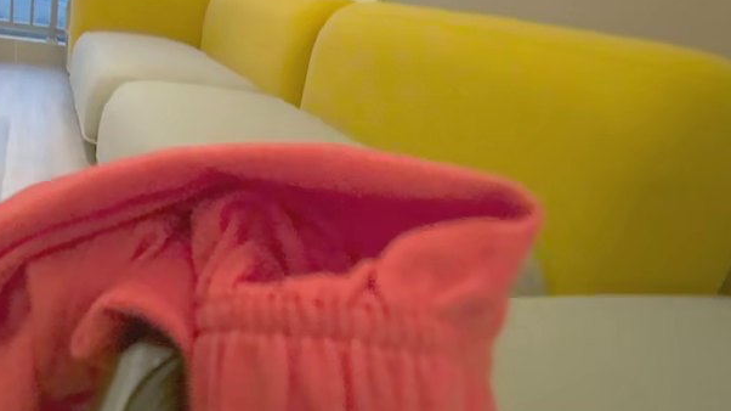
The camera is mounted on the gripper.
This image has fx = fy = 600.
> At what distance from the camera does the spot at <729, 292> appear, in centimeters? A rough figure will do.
109 cm.
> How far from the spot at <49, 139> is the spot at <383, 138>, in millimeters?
1301 mm.
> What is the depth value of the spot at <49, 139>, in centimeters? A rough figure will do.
200 cm.
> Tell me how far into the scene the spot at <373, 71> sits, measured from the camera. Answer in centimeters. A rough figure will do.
151 cm.
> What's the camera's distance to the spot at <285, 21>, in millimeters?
1912 mm.
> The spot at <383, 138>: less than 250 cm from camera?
Yes.
